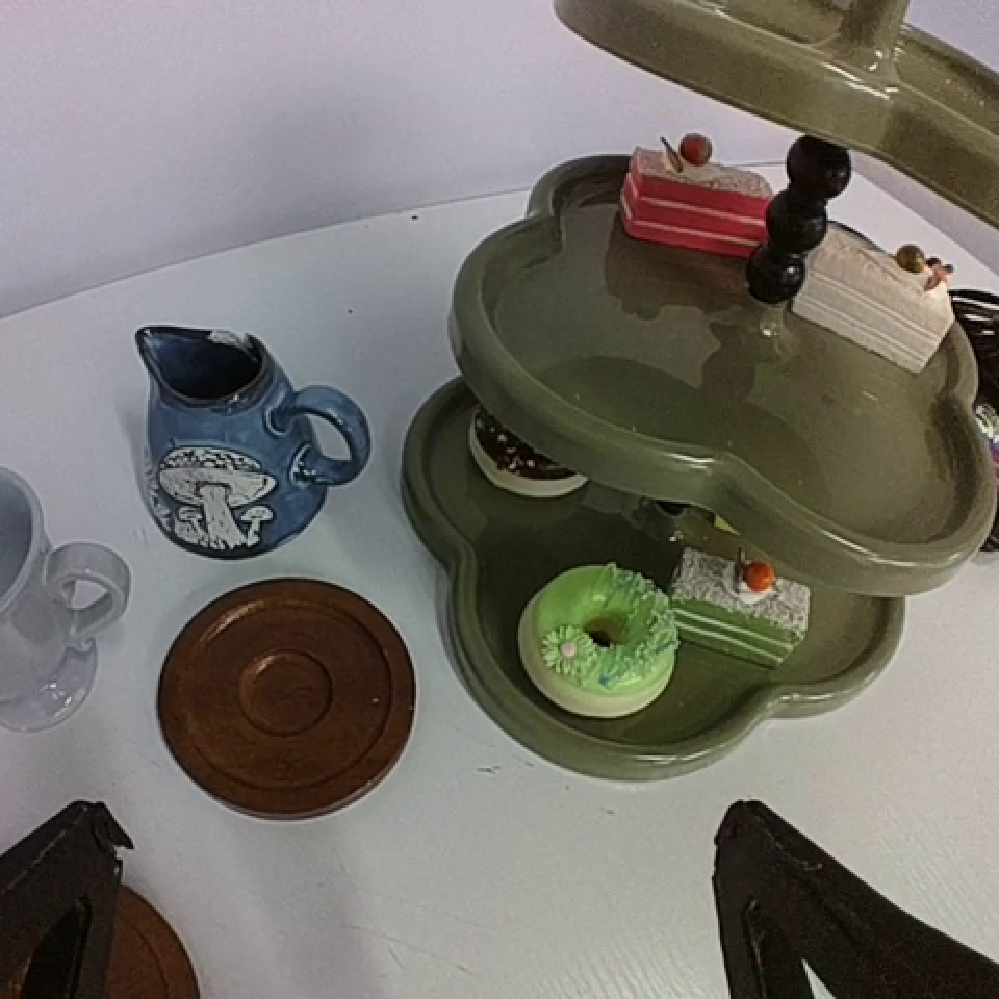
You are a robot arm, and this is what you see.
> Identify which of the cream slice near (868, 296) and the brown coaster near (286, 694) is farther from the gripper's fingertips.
The cream slice
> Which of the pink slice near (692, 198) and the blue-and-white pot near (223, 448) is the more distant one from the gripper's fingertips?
The pink slice
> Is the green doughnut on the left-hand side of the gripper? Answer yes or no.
No
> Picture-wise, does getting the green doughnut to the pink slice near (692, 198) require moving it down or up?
Up
